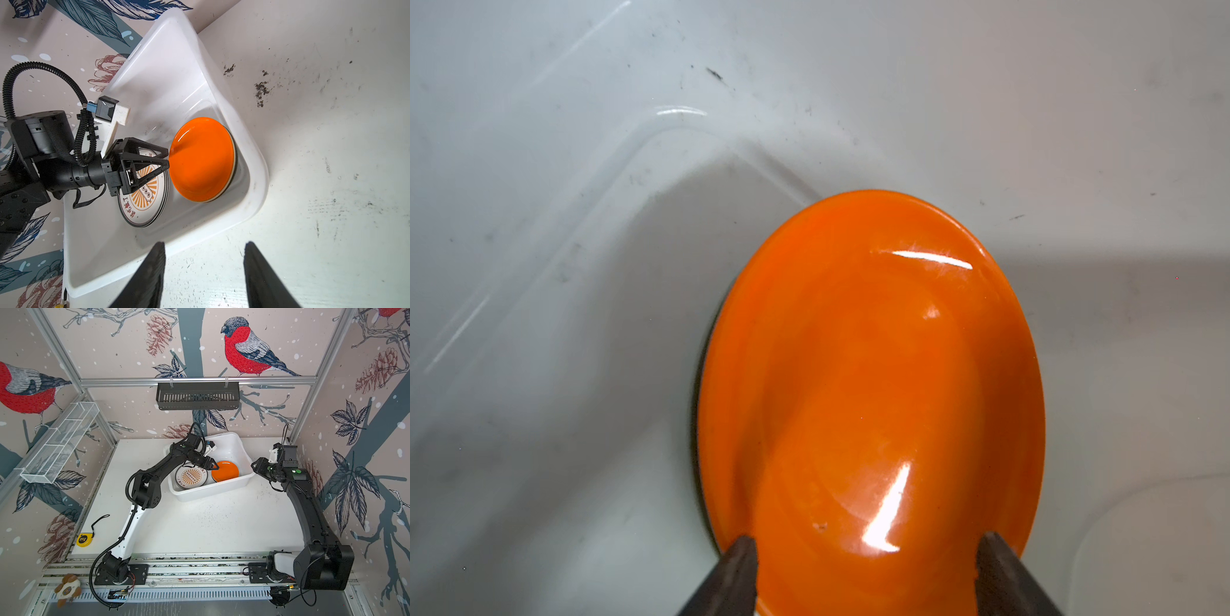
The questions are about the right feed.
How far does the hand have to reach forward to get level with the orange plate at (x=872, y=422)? Approximately 5.4 centimeters.
